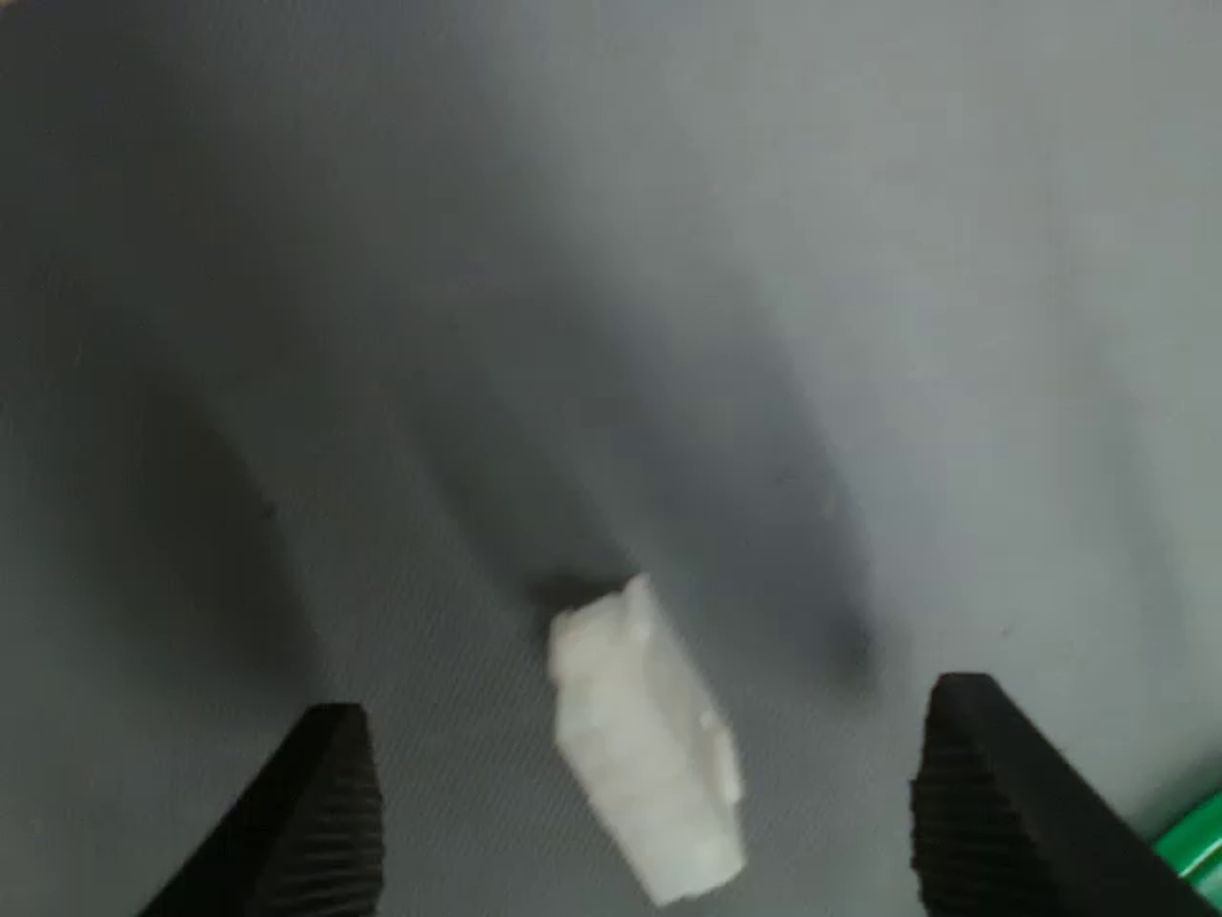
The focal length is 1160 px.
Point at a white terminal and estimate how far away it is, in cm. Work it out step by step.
Location: (642, 730)
Opposite edges: (574, 612), (725, 882)
Apparent span = √((725 − 574)² + (882 − 612)²) = 309 px
Physical span ≈ 3.0 cm
Depth = focal length × physical span ÷ apparent span = 1160 × 3.0 ÷ 309 = 11.3 cm
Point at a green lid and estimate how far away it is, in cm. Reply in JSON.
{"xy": [1190, 849], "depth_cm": 13.5}
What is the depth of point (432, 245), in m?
0.12
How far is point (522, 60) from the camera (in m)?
0.12
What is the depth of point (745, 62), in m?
0.12
